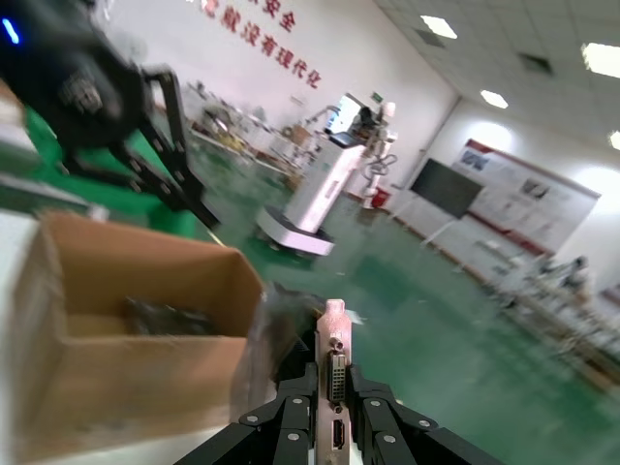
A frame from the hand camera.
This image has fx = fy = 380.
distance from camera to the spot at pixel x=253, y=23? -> 6.33 m
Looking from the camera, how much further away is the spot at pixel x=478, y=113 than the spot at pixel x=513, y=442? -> 5.19 m
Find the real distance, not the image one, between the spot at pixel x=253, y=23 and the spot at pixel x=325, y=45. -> 1.36 m
